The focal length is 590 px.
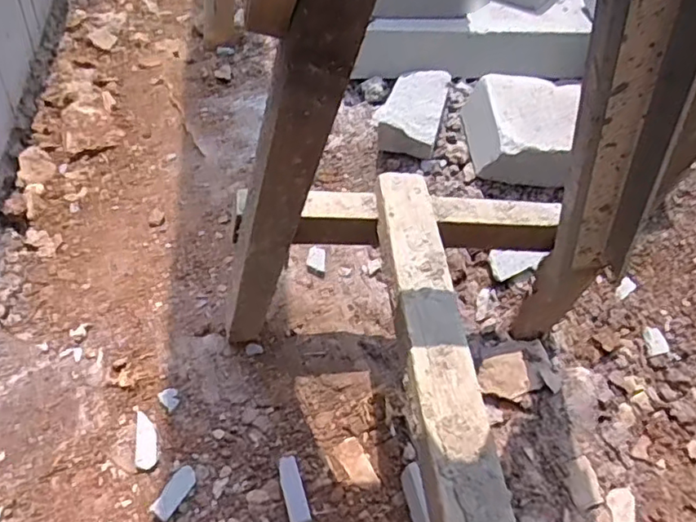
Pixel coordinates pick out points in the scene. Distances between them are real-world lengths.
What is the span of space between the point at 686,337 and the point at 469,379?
1.924 feet

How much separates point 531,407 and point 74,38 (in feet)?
4.453

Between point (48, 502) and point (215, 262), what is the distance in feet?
1.362

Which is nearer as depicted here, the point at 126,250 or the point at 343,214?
the point at 343,214

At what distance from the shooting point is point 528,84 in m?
1.055

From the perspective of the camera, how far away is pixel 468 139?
1.084 meters

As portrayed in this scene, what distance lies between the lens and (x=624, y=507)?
83.9cm

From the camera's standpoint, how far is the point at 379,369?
91.3cm

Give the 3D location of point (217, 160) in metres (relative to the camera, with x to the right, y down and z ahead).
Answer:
(-0.249, -0.192, 1.120)

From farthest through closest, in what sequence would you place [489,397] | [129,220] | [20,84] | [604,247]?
[20,84] → [129,220] → [489,397] → [604,247]

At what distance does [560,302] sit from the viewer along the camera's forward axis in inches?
33.33

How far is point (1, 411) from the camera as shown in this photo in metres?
0.814

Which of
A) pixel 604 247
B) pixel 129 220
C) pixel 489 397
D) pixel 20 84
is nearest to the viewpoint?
pixel 604 247

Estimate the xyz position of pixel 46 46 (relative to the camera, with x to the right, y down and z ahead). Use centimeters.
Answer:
(-70.3, -50.0, 136.1)

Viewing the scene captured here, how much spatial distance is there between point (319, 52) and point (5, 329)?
2.420 ft

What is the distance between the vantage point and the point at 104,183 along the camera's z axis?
1.105 meters

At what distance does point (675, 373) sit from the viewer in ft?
3.107

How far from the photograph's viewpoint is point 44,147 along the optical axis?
1.135 m

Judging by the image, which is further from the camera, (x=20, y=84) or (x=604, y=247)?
(x=20, y=84)

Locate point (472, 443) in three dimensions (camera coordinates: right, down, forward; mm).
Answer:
(112, 166, 539)

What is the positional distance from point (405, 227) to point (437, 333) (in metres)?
0.143

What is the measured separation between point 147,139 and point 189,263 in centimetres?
39.5

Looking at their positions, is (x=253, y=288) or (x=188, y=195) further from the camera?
(x=188, y=195)
